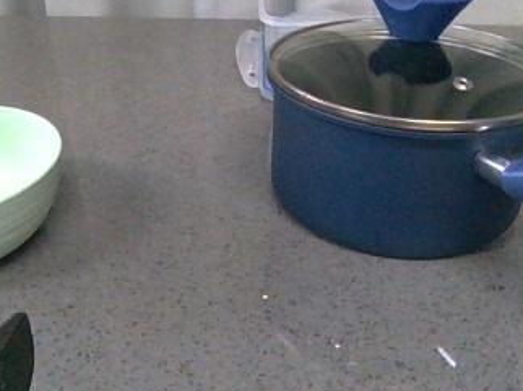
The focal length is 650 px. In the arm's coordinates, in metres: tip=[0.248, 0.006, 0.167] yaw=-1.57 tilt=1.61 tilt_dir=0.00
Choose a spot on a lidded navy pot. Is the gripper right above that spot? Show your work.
Lidded navy pot: pixel (395, 179)
Going straight down, the gripper lands: below the picture
Gap right in the picture ≈ 0.075 m
Gap up in the picture ≈ 0.223 m
Picture right, in the arm's axes = (cos(yaw), sin(yaw)) = (cos(-1.57), sin(-1.57)) = (0.001, -1.000)
Picture up, in the arm's axes = (-sin(yaw), cos(yaw)) = (1.000, 0.001)
Move = gap right · picture right + gap up · picture up = 0.075 · (0.001, -1.000) + 0.223 · (1.000, 0.001) = (0.223, -0.075) m
Goal = tip + move = (0.248, 0.006) + (0.223, -0.075) = (0.471, -0.069) m
Distance to move = √(0.223² + (-0.075)²) = 0.235 m
Lined up (within 0.02 m)? 0.235 ≥ 0.02, so no
